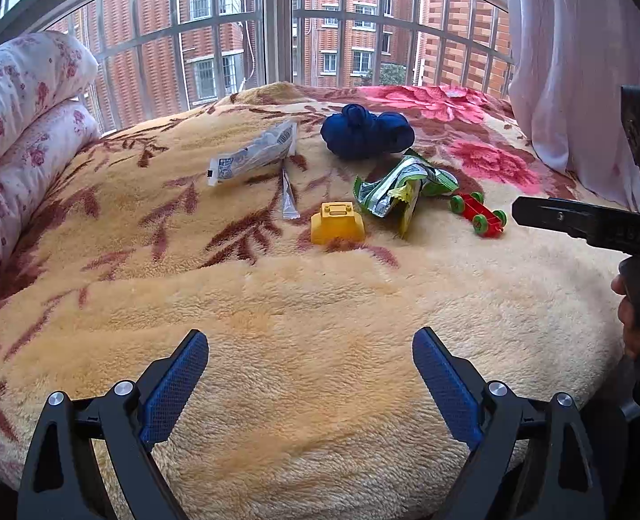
less depth (the point at 487,114 vs the point at 100,332) = The point at 100,332.
depth to the point at 248,268 = 18 cm.
the point at 160,354 range from camera = 12 cm.
